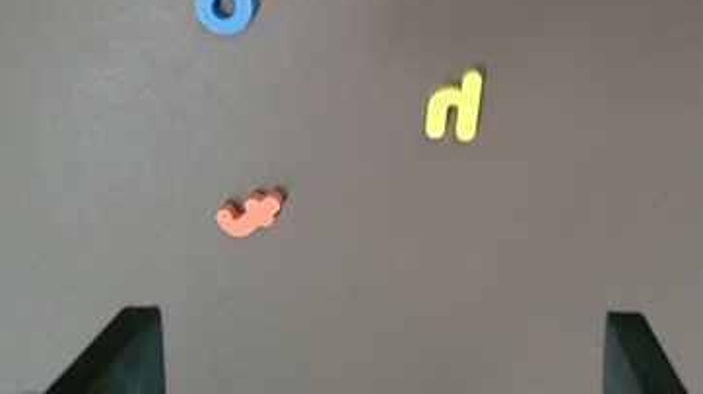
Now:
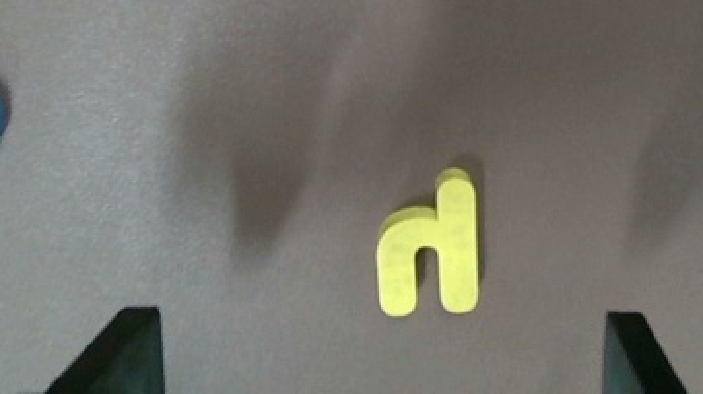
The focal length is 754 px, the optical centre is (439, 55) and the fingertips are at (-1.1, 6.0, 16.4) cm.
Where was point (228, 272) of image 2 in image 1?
[349, 102]
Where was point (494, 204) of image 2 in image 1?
[490, 90]
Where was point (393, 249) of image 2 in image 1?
[436, 103]
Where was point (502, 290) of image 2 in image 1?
[488, 133]
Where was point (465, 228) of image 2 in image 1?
[474, 98]
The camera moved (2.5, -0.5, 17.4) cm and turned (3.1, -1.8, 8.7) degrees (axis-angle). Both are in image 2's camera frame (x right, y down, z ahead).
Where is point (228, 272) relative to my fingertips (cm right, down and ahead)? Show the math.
In image 1: (349, 102)
Lens distortion: small
Corrected for the turn = (349, 102) rotated by (-3.1, 1.8, -8.7) degrees = (384, 154)
Disparity in x = 384 − 228 = 156 px
Pixels from centre = 384 − 439 = -55 px
Depth = (focal length × move right − pixels from centre × move ahead) ÷ disparity = (754 × 2.5 − (-55) × 17.4) ÷ 156 = (1885 − (-957)) ÷ 156 = 2842 ÷ 156 = 18.2 cm
Right of the camera = (x − centre x) × depth ÷ focal length = (228 − 439) × 18.2 ÷ 754 = -5.1 cm
Down from the camera = (y − centre y) × depth ÷ focal length = (272 − 55) × 18.2 ÷ 754 = 5.2 cm
Offset = (right, down, depth) − fingertips = (-5.1, 5.2, 18.2) − (-1.1, 6.0, 16.4) = (-4.0, -0.8, 1.8) cm
Between the fingers? no
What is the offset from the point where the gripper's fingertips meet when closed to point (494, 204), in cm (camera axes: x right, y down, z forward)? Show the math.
In image 1: (490, 90)
Lens distortion: small
Corrected for the turn = (490, 90) rotated by (-3.1, 1.8, -8.7) degrees = (522, 121)
Disparity in y = 121 − 204 = -83 px
Pixels from centre = 121 − 55 = 66 px
Depth = (focal length × move down − pixels from centre × move ahead) ÷ disparity = (754 × (-0.5) − 66 × 17.4) ÷ (-83) = (-377 − 1148.4) ÷ (-83) = -1525.4 ÷ (-83) = 18.4 cm
Right of the camera = (x − centre x) × depth ÷ focal length = (494 − 439) × 18.4 ÷ 754 = 1.3 cm
Down from the camera = (y − centre y) × depth ÷ focal length = (204 − 55) × 18.4 ÷ 754 = 3.6 cm
Offset = (right, down, depth) − fingertips = (1.3, 3.6, 18.4) − (-1.1, 6.0, 16.4) = (2.4, -2.4, 2.0) cm
Between the fingers? no
